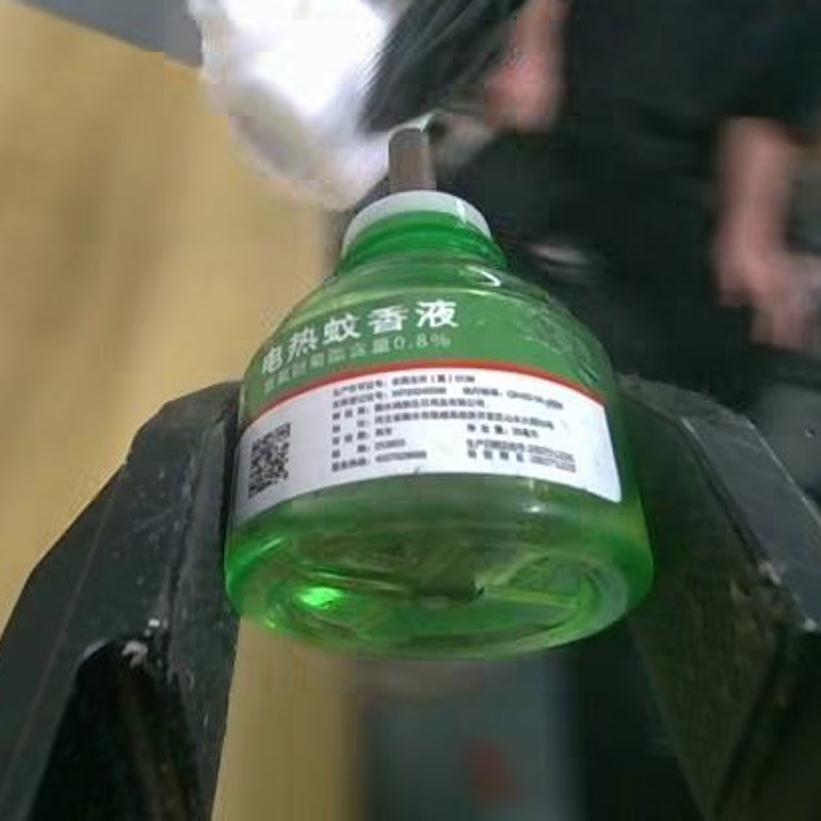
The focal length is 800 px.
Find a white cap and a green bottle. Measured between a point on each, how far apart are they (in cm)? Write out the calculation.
White cap: at (417, 201), depth ≈ 9.8 cm
Green bottle: at (439, 505), depth ≈ 6.4 cm
Difference in the image plane ≈ 3.1 cm
Depth difference = 9.8 - 6.4 = 3.4 cm
Straight-line distance = √(difference in the image plane² + depth difference²) = √(3.1² + 3.4²) = 4.6 cm
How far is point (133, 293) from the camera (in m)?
0.418
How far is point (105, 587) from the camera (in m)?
0.061
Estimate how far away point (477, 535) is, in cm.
6.5
